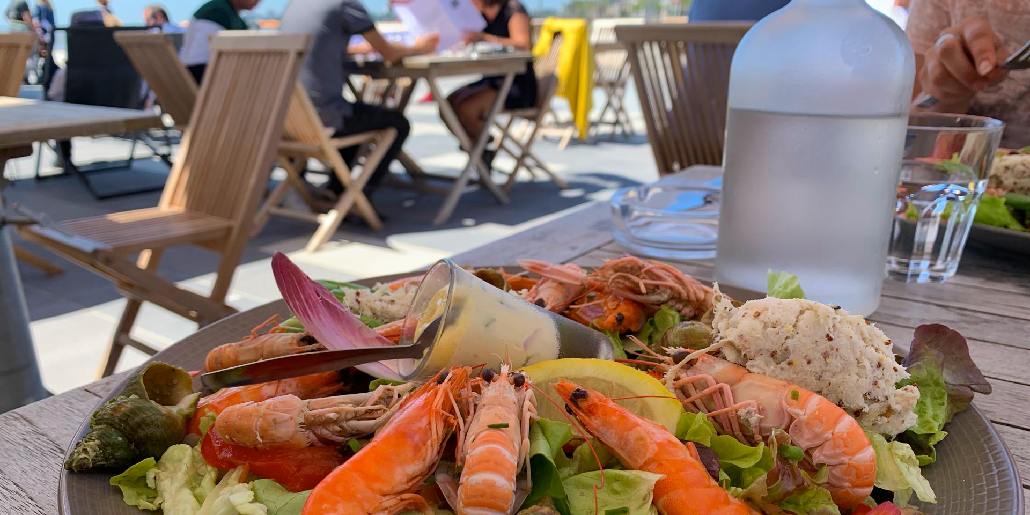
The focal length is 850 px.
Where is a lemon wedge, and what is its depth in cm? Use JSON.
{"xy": [605, 384], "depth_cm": 31.0}
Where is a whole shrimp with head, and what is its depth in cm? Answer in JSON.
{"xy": [307, 418], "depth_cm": 30.2}
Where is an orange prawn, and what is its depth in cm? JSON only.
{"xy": [784, 415], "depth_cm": 30.2}
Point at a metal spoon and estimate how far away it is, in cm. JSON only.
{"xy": [317, 362], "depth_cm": 29.2}
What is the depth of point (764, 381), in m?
0.307
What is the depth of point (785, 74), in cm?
39.5
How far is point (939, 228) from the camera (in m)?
0.468
